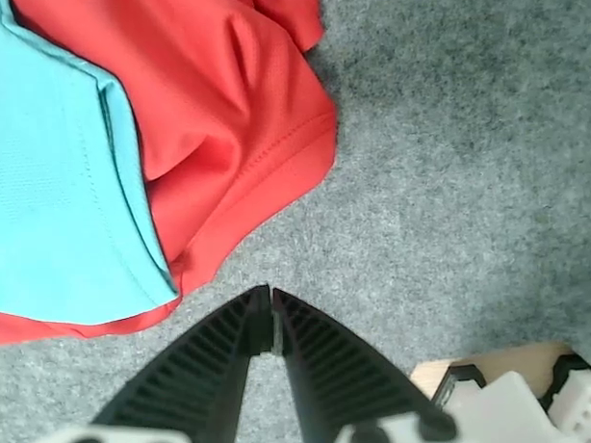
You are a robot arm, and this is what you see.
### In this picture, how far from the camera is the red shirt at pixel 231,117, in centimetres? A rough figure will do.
15cm.

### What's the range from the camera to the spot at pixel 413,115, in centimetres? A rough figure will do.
20cm.

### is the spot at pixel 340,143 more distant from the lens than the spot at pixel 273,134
Yes.

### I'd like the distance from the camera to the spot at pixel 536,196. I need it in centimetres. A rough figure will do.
20cm.

